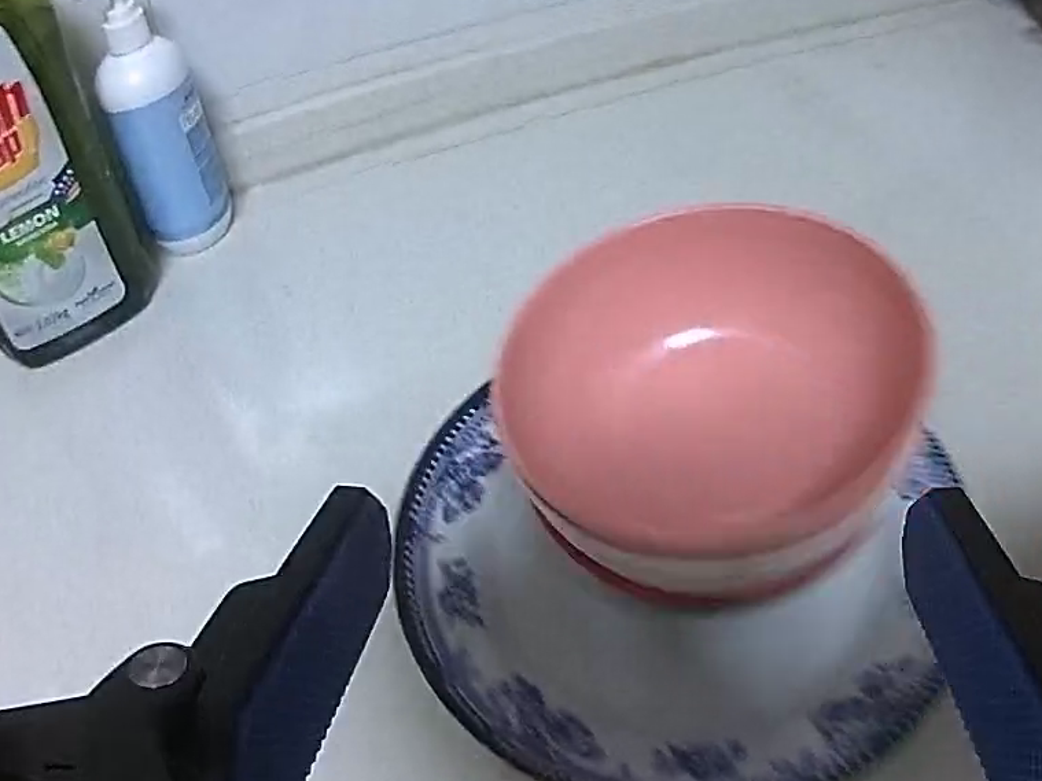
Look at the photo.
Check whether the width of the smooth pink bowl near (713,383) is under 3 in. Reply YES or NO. NO
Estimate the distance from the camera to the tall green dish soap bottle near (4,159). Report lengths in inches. 13 in
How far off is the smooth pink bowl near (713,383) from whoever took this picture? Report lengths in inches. 11 in
